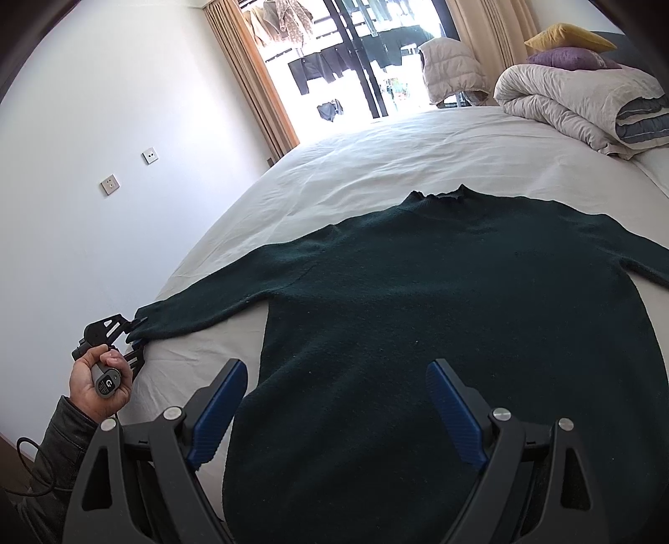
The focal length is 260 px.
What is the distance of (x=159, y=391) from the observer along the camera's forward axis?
284 mm

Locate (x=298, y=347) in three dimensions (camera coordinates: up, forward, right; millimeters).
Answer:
(-61, 263, -40)

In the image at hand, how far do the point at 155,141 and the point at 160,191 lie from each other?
0.338m

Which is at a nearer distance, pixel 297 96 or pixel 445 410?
pixel 445 410

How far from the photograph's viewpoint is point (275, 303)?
1.053 ft

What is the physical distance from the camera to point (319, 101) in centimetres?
302.1

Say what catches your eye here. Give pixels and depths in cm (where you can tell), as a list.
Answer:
- yellow pillow (564,35)
- padded jacket (452,70)
- dark green sweater (439,314): 23.5 cm
- purple pillow (564,57)
- white bed (397,146): 69.5 cm
- rolled grey duvet (576,104)

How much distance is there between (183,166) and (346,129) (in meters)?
1.050

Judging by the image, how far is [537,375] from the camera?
6.13 inches

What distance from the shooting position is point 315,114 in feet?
10.280

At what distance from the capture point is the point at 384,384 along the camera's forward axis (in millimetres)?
204

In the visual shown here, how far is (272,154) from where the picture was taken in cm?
224.1

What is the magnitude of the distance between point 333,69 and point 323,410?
3.999 meters

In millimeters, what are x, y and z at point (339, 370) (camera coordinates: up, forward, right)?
(-74, 230, 3)

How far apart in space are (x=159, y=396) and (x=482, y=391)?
0.386 metres

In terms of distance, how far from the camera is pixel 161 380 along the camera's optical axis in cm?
29.7

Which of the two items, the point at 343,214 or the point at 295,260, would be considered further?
the point at 343,214

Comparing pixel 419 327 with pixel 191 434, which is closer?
pixel 191 434
